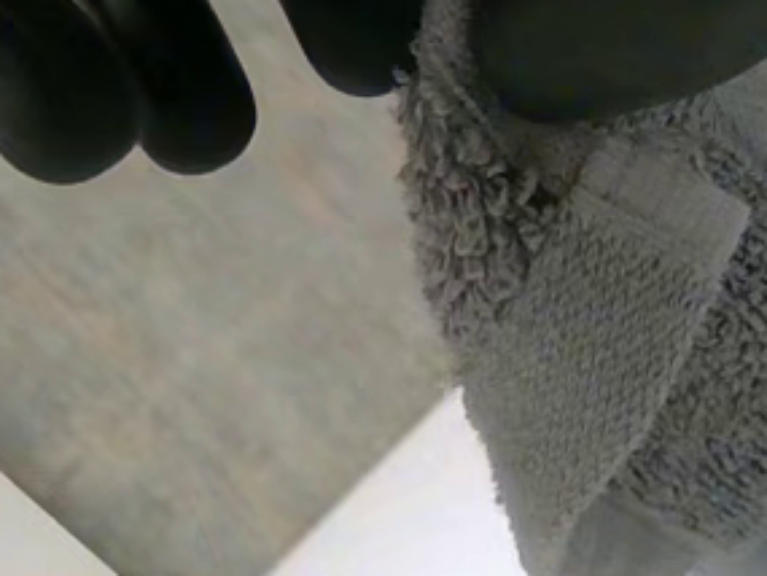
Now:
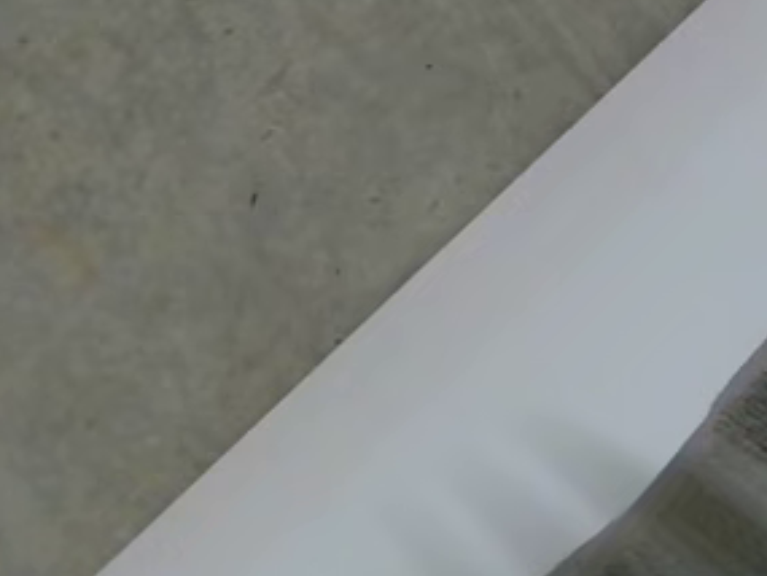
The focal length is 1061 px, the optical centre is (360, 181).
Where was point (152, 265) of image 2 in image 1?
[393, 197]
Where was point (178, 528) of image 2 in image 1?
[434, 437]
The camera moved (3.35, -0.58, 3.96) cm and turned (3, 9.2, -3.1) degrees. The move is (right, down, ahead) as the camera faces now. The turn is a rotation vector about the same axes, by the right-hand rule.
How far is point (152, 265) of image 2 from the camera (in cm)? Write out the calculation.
Match in image 1: (393, 197)
Lens distortion: small
Corrected for the turn = (393, 197) rotated by (-3, -9.2, 3.1) degrees = (219, 250)
Shift in x = 219 − 152 = 67 px
Pixels from centre = 219 − 360 = -141 px
Depth = (focal length × move right − pixels from centre × move ahead) / shift = (1061 × 3.35 − (-141) × 3.96) / 67 = (3554.35 − (-558.36)) / 67 = 4112.71 / 67 = 61.4 cm
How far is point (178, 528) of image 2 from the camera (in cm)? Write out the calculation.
Match in image 1: (434, 437)
Lens distortion: small
Corrected for the turn = (434, 437) rotated by (-3, -9.2, 3.1) degrees = (247, 497)
Shift in x = 247 − 178 = 69 px
Pixels from centre = 247 − 360 = -113 px
Depth = (focal length × move right − pixels from centre × move ahead) / shift = (1061 × 3.35 − (-113) × 3.96) / 69 = (3554.35 − (-447.48)) / 69 = 4001.83 / 69 = 58.0 cm
